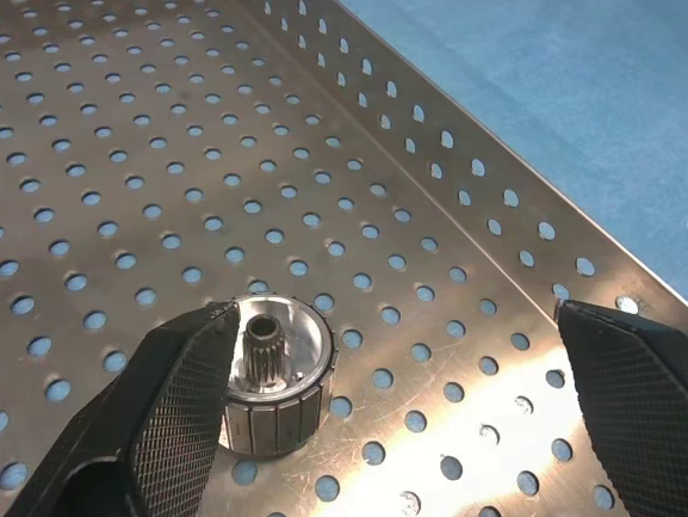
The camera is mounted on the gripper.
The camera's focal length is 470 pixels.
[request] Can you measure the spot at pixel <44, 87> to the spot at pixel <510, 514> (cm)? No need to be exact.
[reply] 26 cm.
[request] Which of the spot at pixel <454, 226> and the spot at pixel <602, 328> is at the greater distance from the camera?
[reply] The spot at pixel <454, 226>.
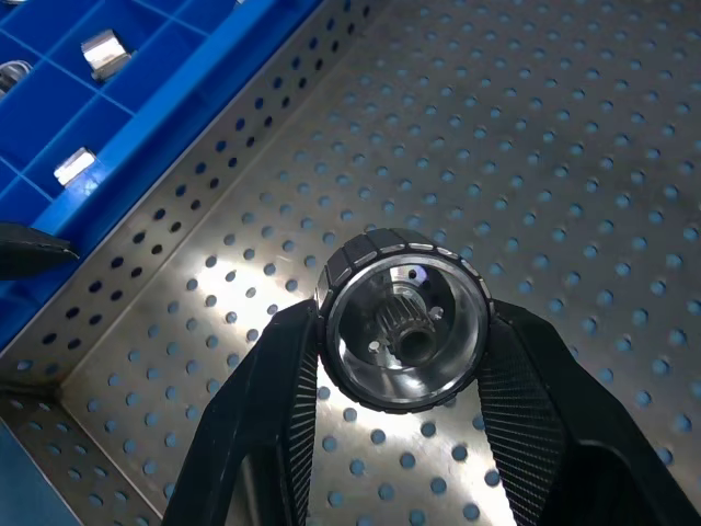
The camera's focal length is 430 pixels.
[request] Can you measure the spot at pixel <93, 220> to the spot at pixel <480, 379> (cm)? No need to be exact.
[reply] 19 cm.
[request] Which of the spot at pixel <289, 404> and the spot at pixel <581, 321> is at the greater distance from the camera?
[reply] The spot at pixel <581, 321>.
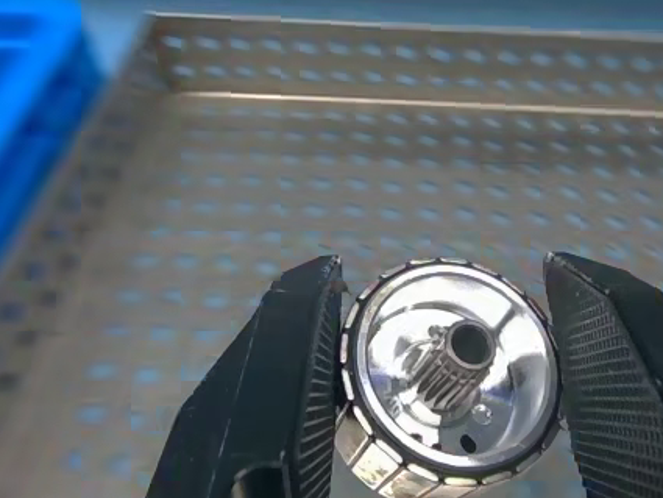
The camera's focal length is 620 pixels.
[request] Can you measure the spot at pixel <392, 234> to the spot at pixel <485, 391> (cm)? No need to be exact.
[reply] 17 cm.
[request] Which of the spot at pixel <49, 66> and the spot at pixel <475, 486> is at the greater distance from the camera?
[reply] The spot at pixel <49, 66>.
